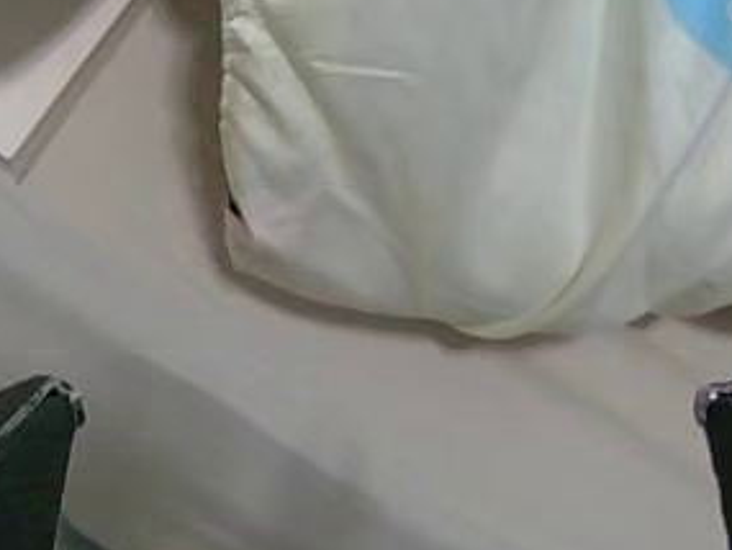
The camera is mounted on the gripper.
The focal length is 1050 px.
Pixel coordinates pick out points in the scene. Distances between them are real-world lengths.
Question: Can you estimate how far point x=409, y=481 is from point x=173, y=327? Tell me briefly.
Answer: The distance of point x=173, y=327 from point x=409, y=481 is about 9.3 cm.

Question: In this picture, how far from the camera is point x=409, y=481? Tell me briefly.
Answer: Point x=409, y=481 has a depth from the camera of 35.0 cm.

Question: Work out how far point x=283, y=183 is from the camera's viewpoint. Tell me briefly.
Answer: Looking through the camera, point x=283, y=183 is about 28.7 cm away.

